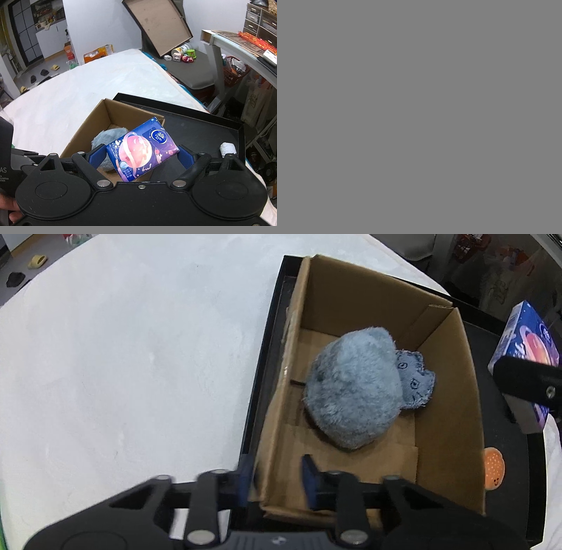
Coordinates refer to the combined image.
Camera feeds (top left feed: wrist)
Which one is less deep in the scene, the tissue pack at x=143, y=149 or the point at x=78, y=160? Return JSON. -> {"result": "point at x=78, y=160"}
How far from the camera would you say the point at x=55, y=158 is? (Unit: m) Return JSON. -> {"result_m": 0.074}
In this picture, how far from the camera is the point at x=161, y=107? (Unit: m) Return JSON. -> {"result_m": 0.384}
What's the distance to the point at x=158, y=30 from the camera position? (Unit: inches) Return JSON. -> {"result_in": 25.2}
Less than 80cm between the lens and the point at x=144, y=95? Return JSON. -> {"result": true}
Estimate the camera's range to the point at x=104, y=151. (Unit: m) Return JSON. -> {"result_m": 0.120}
